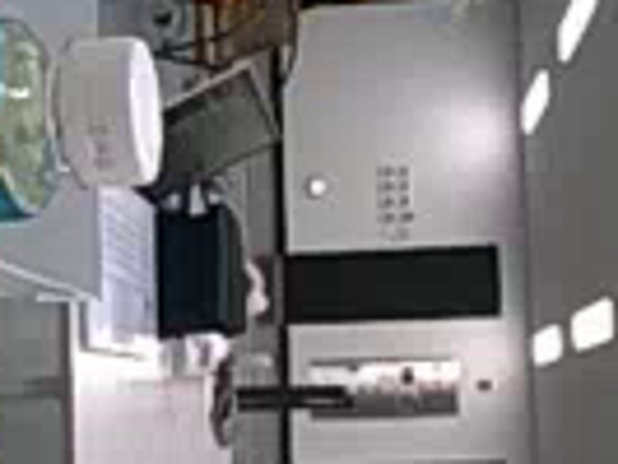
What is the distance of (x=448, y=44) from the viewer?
793.6 centimetres

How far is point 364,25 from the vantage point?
7.863 m

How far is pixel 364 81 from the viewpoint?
7814 mm

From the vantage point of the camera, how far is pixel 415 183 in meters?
7.685

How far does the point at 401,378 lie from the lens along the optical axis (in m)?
7.465

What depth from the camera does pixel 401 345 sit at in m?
7.547

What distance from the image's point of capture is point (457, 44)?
312.80 inches

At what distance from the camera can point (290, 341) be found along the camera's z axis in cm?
747.8
